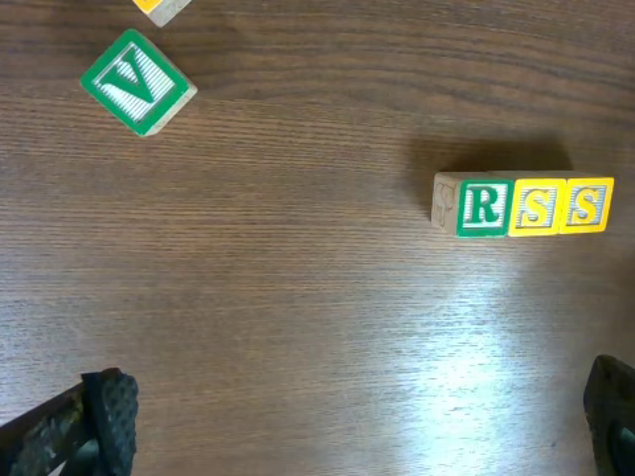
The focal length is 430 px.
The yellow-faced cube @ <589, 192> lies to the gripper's right.
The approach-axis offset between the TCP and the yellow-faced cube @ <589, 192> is 14.6cm.
